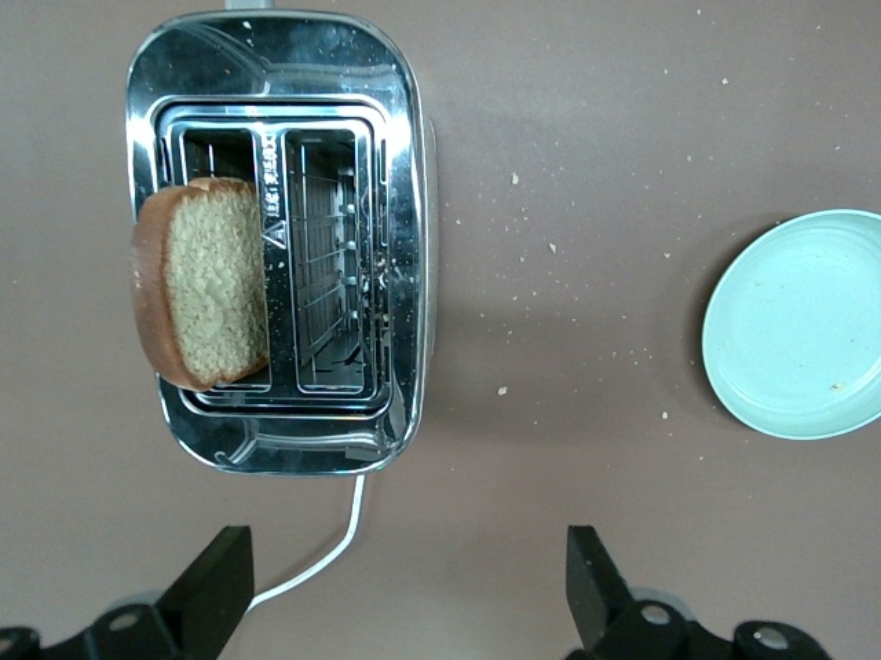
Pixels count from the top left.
Which way the pale mint-green plate at (793, 312) moves to reach the slice, left or right in the image: left.
With the toaster as reference, camera depth of the pale mint-green plate at (793, 312): farther.
The gripper lines up with the toaster by moving to the left.
the depth move for the pale mint-green plate at (793, 312) to reach the slice, relative to the camera, is closer
The way the slice must go, vertically in the frame, to land at the toaster is up.
Gripper direction (vertical, image) to get away from the pale mint-green plate at (793, 312): down.
